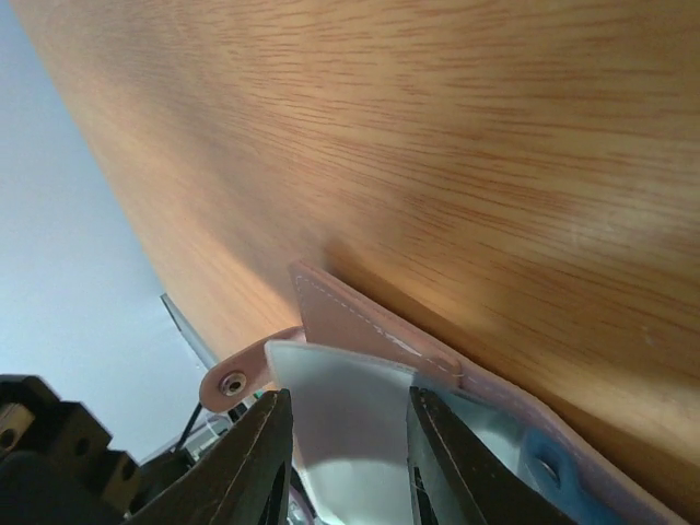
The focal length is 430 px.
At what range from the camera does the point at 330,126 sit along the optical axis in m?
0.087

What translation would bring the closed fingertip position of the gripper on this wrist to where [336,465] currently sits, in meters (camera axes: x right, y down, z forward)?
(-0.004, 0.033, 0.043)

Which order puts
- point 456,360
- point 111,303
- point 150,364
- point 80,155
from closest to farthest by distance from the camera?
point 456,360, point 80,155, point 111,303, point 150,364

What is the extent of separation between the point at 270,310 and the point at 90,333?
0.573 meters

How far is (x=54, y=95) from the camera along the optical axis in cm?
50.1

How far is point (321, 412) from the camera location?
129mm

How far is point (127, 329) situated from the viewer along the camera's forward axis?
0.677 m

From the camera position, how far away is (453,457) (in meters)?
0.064

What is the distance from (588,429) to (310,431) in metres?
0.091

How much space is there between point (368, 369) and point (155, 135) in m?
0.164

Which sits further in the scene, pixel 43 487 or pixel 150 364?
pixel 150 364

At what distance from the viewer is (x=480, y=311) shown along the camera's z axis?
0.077 m

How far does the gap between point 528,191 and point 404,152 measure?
2.4 centimetres

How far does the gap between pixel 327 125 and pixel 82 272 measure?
63.2cm

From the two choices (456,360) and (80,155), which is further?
(80,155)

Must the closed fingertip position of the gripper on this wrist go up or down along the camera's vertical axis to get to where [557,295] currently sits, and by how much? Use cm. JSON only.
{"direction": "up", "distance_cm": 2.9}

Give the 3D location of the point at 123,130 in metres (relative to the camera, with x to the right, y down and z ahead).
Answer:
(-0.142, -0.082, 0.271)

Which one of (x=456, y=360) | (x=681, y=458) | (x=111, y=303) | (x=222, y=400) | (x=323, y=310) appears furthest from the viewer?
(x=111, y=303)

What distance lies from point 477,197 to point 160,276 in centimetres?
57.3

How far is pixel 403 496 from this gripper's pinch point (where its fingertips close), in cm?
4.3

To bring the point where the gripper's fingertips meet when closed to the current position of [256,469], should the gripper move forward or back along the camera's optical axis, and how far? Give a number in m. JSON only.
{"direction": "back", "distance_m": 0.027}

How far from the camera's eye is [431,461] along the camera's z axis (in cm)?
7.4

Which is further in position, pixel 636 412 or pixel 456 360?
pixel 456 360

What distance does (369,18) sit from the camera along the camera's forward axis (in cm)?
6.5

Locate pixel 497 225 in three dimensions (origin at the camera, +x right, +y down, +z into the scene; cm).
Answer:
(2.3, -0.5, 6.5)

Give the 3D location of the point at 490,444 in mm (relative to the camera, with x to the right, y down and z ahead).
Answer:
(28, 37, 84)

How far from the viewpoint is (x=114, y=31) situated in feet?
0.573
